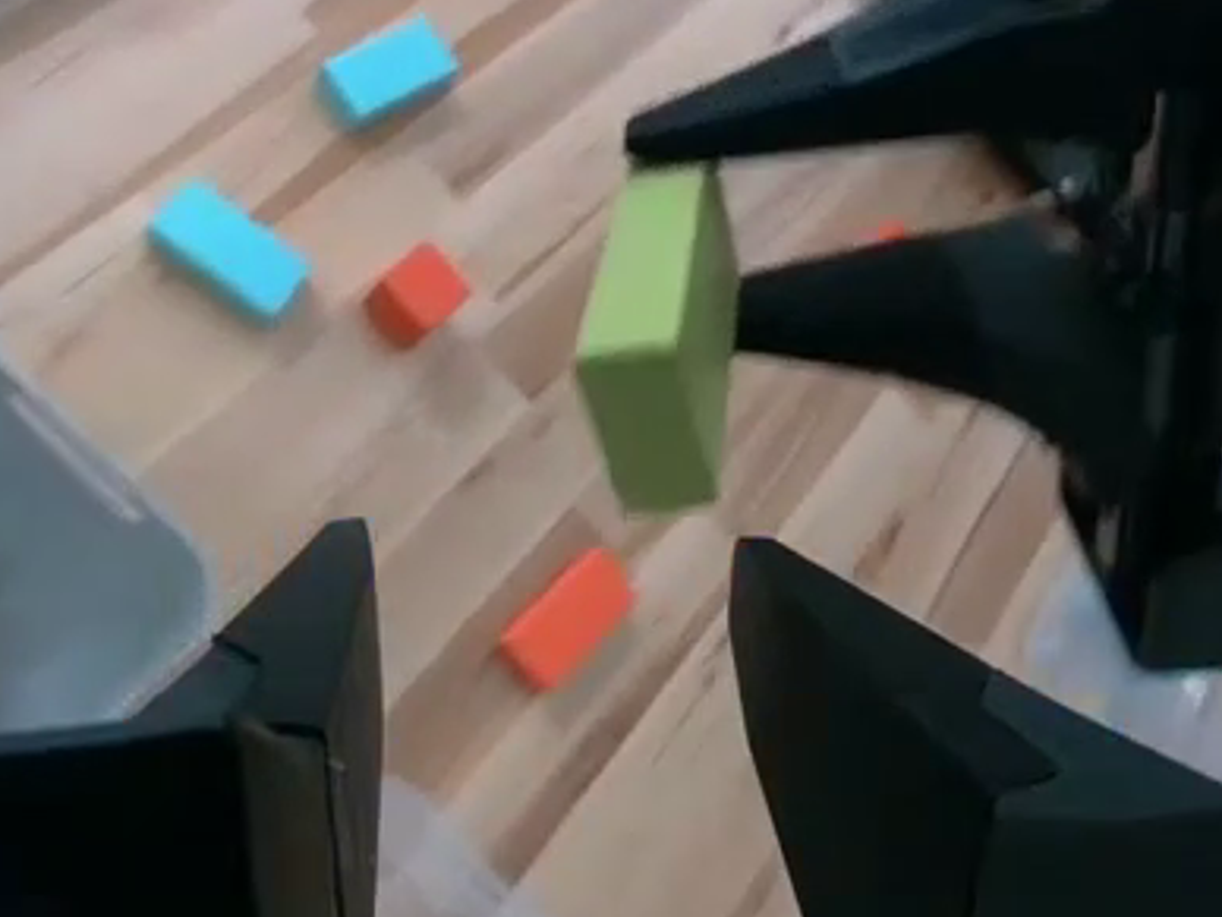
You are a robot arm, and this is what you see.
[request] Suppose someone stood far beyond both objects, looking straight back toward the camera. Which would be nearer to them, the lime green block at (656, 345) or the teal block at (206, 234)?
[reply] the teal block
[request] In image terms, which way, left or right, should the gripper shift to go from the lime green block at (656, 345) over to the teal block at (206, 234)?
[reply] left
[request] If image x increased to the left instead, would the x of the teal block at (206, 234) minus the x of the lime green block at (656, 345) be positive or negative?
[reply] positive
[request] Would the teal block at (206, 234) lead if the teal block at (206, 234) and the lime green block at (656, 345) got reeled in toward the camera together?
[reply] no
